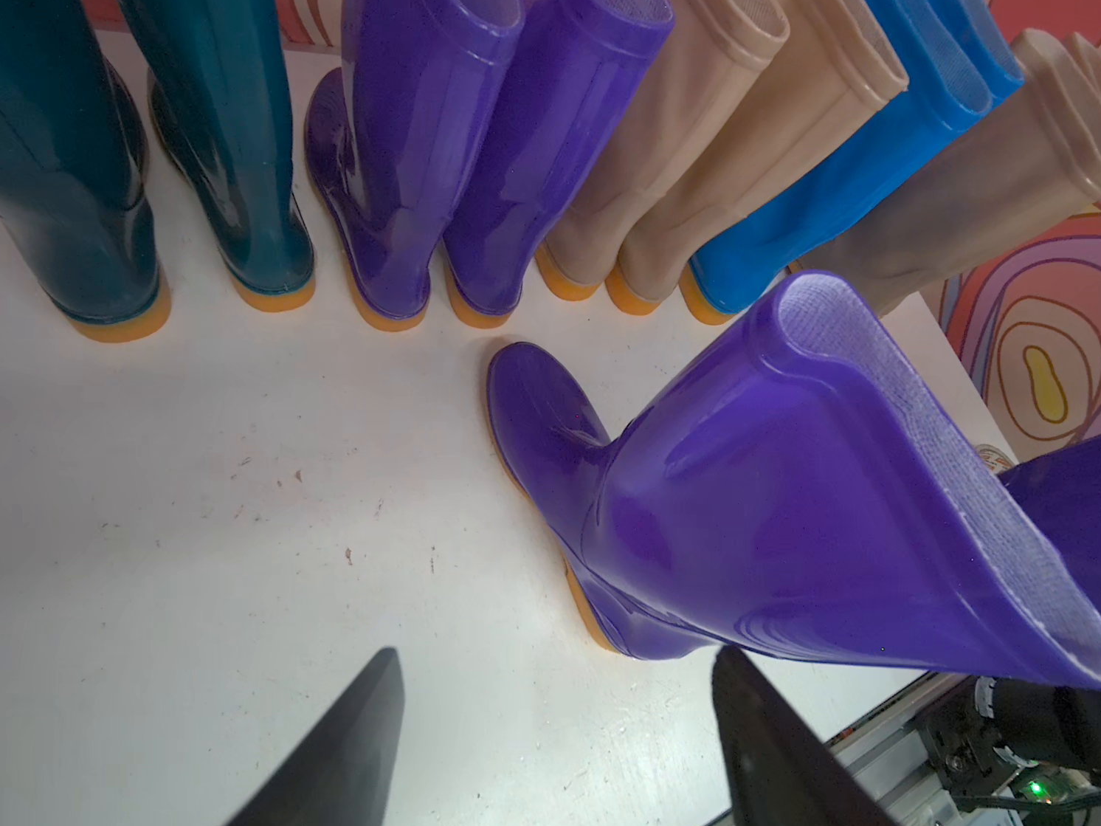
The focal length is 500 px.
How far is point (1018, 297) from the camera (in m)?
0.649
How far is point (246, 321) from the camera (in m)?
0.374
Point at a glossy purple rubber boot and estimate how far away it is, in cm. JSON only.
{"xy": [808, 424], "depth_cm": 18.1}
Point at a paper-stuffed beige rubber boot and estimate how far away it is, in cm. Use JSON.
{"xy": [1044, 156], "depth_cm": 37.5}
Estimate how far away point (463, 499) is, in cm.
37.9
